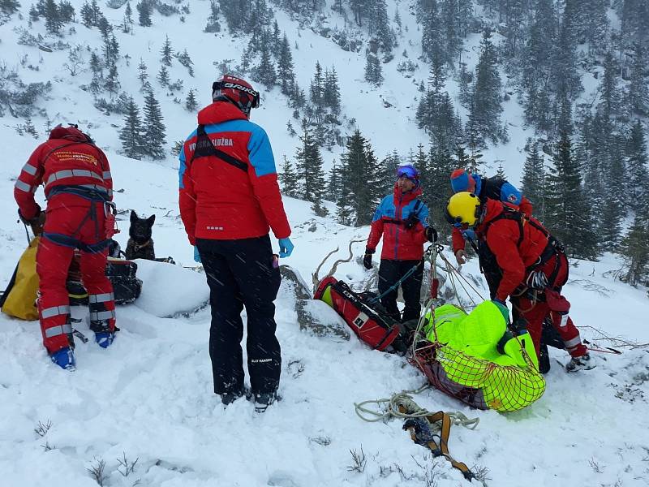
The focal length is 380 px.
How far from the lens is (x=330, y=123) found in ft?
174

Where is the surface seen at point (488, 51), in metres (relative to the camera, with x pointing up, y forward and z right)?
(31.68, 62.44, 27.13)

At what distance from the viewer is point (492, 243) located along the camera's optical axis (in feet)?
11.4

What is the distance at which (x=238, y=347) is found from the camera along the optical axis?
2.67 meters

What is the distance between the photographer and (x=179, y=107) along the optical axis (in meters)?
47.1

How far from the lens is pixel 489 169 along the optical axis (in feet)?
161

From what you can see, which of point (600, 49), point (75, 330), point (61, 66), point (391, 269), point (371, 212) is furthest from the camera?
point (600, 49)

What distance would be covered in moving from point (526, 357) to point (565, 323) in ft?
2.94

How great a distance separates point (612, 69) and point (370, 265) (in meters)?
73.2

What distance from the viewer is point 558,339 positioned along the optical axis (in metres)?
3.94

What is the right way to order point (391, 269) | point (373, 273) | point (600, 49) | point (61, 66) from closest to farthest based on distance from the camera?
point (391, 269) → point (373, 273) → point (61, 66) → point (600, 49)

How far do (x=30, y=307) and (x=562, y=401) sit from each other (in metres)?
4.55

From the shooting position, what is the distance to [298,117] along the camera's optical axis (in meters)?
52.5

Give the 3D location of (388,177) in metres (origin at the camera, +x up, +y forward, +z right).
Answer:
(5.26, 30.06, 5.13)

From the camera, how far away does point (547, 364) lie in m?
3.71

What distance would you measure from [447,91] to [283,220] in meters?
65.3

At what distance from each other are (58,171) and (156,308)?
160 cm

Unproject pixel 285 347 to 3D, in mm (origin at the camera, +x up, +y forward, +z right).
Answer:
(-966, 3504, -365)

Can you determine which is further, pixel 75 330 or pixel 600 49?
pixel 600 49

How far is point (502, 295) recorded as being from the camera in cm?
349

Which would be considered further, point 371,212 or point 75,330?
point 371,212

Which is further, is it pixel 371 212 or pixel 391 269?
pixel 371 212

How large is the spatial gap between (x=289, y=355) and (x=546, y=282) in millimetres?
2538
